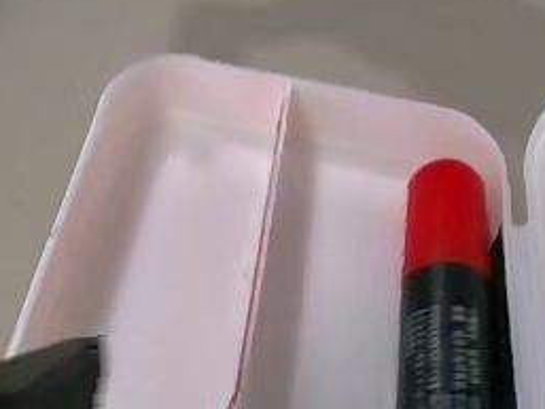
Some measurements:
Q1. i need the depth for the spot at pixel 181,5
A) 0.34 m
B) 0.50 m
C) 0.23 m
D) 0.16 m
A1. C

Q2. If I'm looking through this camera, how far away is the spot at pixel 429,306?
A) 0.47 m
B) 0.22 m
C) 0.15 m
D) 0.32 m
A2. C

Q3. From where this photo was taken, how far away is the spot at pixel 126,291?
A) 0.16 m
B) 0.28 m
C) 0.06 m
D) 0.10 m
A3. A

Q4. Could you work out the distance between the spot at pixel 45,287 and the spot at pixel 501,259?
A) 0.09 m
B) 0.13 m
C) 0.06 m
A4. A

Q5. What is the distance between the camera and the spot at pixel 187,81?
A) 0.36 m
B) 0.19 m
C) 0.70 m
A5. B

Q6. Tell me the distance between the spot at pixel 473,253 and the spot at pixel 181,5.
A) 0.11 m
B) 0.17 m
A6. A

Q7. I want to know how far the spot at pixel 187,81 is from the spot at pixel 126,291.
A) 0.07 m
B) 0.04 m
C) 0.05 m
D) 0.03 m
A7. C

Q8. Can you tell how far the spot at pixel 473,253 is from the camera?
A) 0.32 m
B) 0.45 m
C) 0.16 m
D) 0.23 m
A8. C

